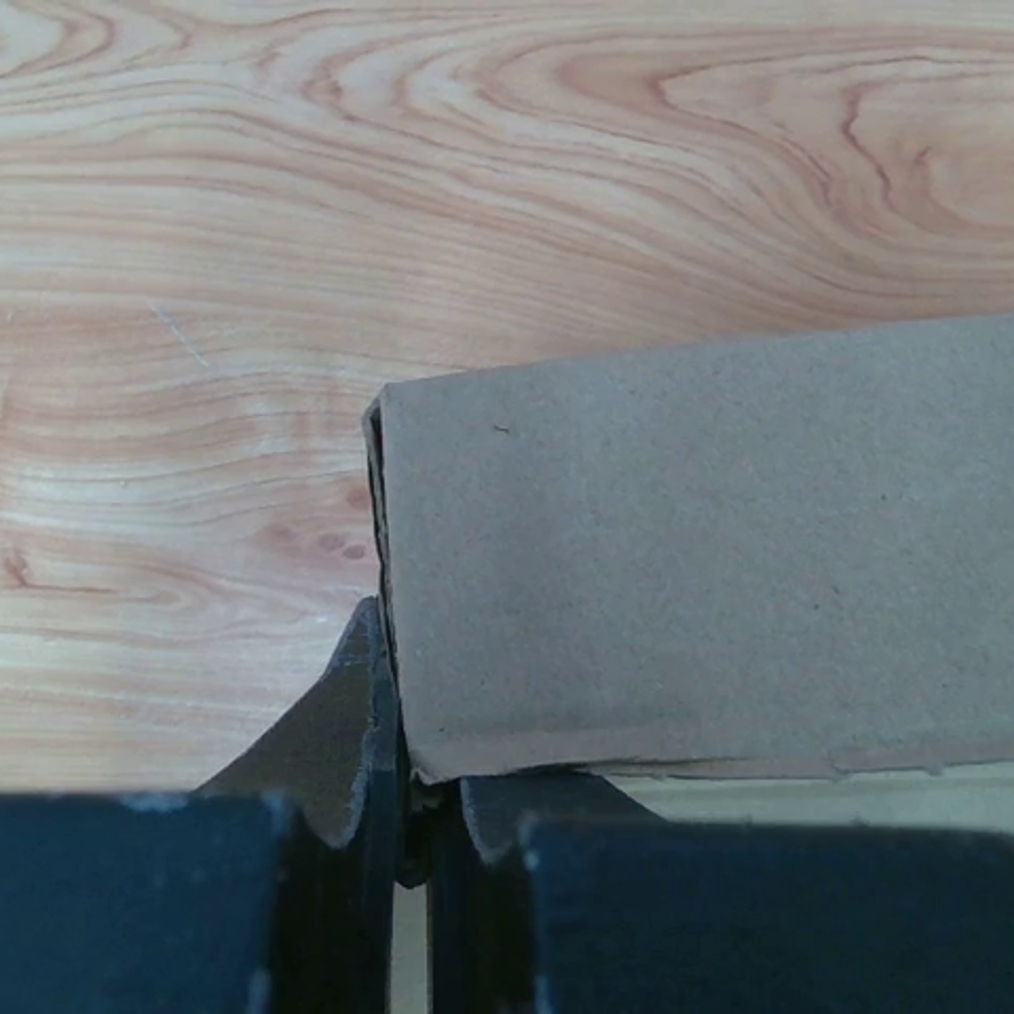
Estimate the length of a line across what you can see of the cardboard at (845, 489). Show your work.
True span ≈ 4.4 cm
Opposite edges: (834, 337), (867, 766)
Apparent span = √((867 − 834)² + (766 − 337)²) = 430 px
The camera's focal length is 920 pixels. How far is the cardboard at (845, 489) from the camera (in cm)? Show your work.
Distance = focal length × true span ÷ apparent span = 920 × 4.4 ÷ 430 = 9.4 cm
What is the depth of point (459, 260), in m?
0.198
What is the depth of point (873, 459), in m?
0.091
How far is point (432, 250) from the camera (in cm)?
19.8
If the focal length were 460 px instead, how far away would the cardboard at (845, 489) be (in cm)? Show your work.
Distance = focal length × true span ÷ apparent span = 460 × 4.4 ÷ 430 = 4.7 cm
